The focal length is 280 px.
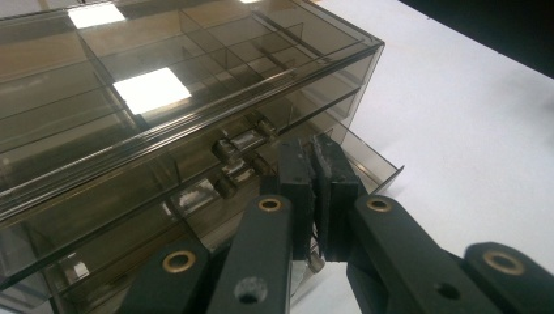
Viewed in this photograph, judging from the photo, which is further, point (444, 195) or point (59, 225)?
point (444, 195)

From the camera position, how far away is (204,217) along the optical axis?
0.197 meters

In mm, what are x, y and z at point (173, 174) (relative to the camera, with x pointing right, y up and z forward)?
(-48, -8, 131)

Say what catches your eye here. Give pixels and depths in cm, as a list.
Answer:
- small drawer handle [241, 143]: 14.0 cm

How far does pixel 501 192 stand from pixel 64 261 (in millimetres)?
323

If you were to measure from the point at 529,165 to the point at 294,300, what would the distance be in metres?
0.276

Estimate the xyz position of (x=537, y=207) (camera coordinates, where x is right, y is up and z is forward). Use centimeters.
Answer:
(23.0, -4.4, 24.9)

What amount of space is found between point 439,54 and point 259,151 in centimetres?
37.2

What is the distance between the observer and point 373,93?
0.328m

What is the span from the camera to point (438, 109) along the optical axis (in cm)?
32.4

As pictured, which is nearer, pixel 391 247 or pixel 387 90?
pixel 391 247

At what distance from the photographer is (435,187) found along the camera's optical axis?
0.250 metres

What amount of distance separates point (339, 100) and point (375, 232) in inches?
5.89

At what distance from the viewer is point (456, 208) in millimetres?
237

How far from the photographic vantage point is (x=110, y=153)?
4.21 inches

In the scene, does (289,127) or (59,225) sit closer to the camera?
(59,225)

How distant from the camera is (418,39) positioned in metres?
0.427

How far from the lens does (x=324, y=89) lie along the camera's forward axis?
0.176m
